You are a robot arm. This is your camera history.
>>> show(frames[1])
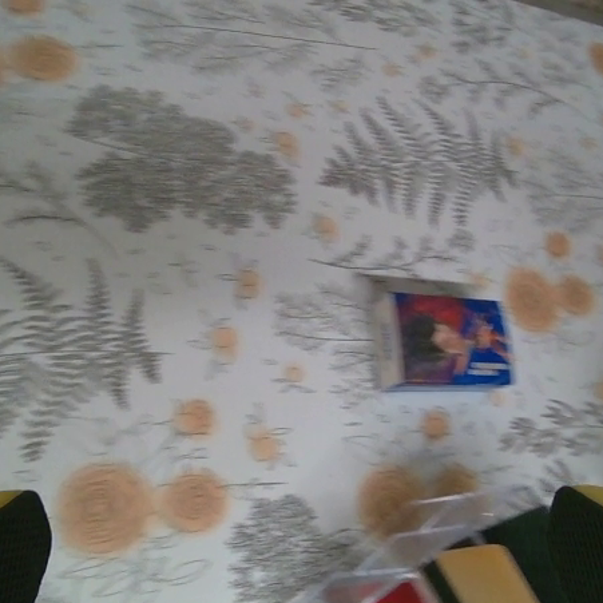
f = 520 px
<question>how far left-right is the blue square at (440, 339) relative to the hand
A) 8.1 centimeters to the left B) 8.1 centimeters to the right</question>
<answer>B) 8.1 centimeters to the right</answer>
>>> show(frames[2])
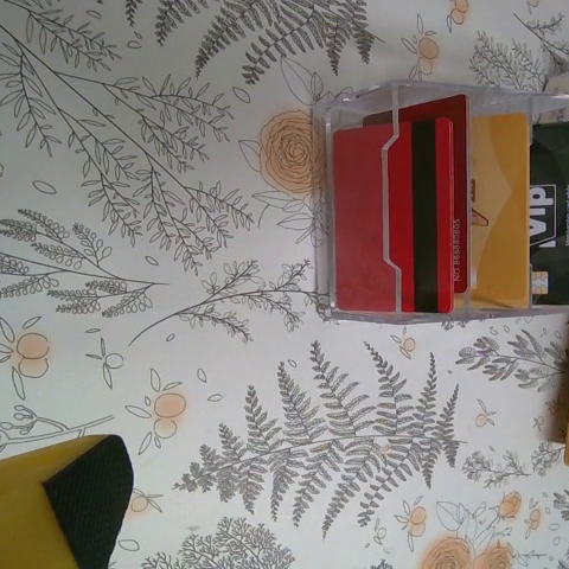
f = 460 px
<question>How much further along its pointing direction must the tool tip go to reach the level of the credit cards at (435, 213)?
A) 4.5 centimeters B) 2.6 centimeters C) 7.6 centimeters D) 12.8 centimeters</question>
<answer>D) 12.8 centimeters</answer>
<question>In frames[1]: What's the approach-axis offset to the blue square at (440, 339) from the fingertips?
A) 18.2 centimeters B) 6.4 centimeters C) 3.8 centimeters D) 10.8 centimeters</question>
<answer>A) 18.2 centimeters</answer>
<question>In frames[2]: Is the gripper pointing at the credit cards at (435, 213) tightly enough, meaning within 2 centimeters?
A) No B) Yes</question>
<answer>A) No</answer>
